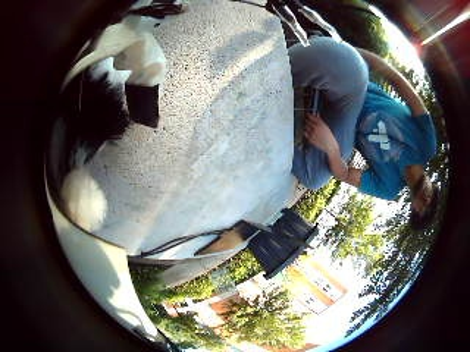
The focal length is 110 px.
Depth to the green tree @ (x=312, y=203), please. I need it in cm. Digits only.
377.2
